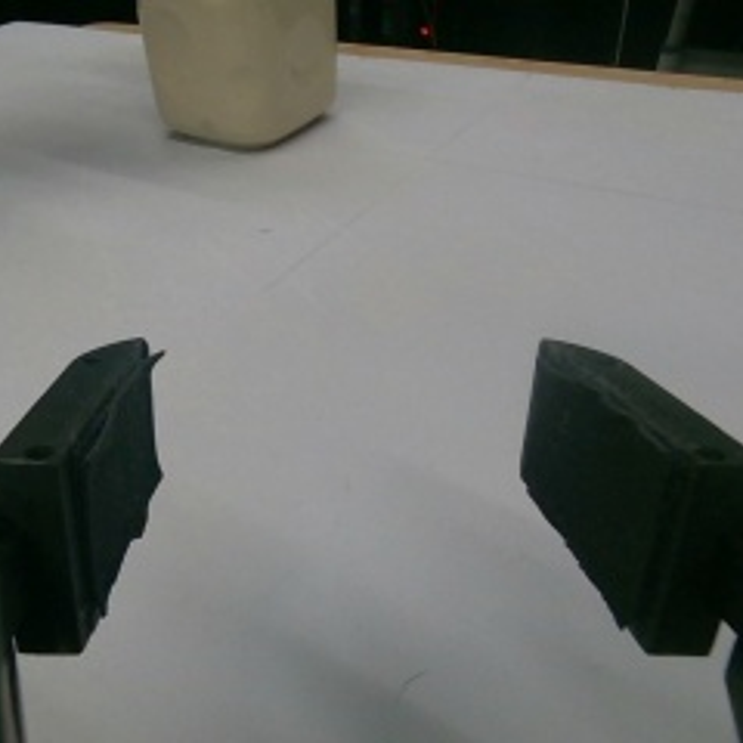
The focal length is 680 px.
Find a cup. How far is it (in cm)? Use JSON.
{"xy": [239, 60], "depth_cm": 31.1}
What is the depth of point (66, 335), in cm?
22.8
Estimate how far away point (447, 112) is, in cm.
36.7
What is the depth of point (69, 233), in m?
0.288
